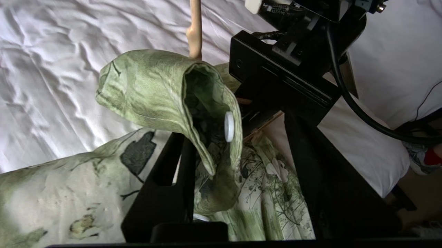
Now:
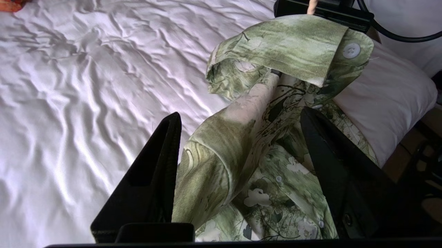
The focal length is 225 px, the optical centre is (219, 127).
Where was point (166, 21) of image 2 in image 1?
[95, 32]
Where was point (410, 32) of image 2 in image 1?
[383, 79]
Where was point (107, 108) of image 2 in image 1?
out of view
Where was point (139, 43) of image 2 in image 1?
[46, 59]
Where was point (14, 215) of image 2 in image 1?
out of view
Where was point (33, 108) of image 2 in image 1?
out of view
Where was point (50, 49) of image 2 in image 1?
out of view
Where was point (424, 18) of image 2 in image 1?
[397, 69]
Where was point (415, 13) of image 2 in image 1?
[390, 62]
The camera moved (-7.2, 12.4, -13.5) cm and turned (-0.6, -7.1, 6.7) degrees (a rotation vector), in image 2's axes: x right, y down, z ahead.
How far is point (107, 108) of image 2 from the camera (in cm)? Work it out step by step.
Match in image 1: out of view, so can't triangulate
Depth by eye ~ 49.1 cm
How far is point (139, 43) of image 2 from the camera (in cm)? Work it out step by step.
Match in image 1: (46, 59)
Lens distortion: small
With the camera's turn undone = (46, 59) rotated by (0.6, 7.1, -6.7) degrees = (80, 80)
Parallax in x = 80 - 139 = -59 px
Pixels from centre = 80 - 219 = -139 px
Depth = (focal length * move right - pixels from centre * move ahead) / parallax = (225 * (-7.2) - (-139) * (-13.5)) / (-59) = (-1620 - 1876.5) / (-59) = -3496.5 / (-59) = 59.3 cm
